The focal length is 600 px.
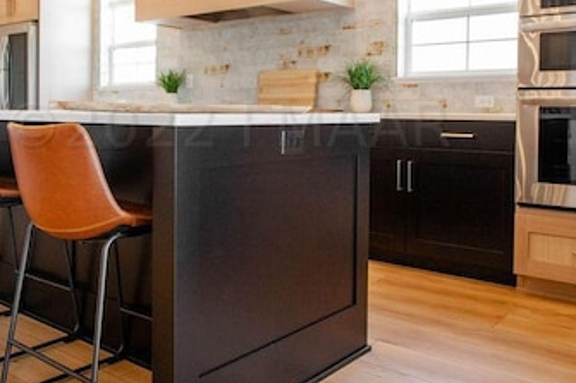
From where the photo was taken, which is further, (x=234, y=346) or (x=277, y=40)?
(x=277, y=40)

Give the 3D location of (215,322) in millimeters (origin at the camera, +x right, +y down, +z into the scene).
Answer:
(-214, 372, 1771)

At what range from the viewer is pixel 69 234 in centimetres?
170

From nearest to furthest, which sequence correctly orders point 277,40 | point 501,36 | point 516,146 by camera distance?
point 516,146 → point 501,36 → point 277,40

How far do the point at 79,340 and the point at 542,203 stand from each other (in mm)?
2310

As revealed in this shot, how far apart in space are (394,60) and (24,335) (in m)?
2.89

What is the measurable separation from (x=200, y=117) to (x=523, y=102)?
2171 mm

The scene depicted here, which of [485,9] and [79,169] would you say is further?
[485,9]

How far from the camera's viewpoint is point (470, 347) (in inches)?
101

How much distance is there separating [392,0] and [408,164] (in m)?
1.24

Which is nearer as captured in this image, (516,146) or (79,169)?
(79,169)

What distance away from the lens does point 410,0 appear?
4.13 metres

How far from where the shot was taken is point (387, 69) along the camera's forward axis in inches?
164

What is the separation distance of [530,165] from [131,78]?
4.10 meters

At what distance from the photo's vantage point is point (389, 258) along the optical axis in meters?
3.81

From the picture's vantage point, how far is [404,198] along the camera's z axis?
12.1 feet

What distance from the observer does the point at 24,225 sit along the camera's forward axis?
265cm

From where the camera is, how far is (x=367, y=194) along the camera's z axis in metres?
2.47

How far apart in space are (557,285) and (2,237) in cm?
277

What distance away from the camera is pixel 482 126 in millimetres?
3366

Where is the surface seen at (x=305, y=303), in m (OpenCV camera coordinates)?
(0.05, 0.38, 2.15)

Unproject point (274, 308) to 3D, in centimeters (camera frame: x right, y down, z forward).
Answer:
(-5, 37, 201)

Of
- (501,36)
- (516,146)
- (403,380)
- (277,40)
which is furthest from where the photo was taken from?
(277,40)
